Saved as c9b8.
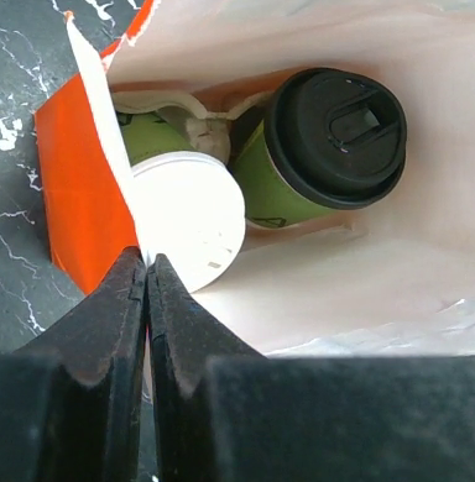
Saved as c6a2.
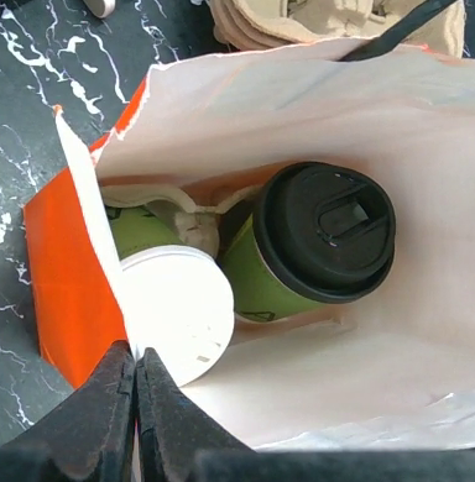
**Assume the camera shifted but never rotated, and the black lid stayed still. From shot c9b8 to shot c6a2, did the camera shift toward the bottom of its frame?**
no

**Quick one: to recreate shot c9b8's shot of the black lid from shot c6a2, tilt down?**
yes

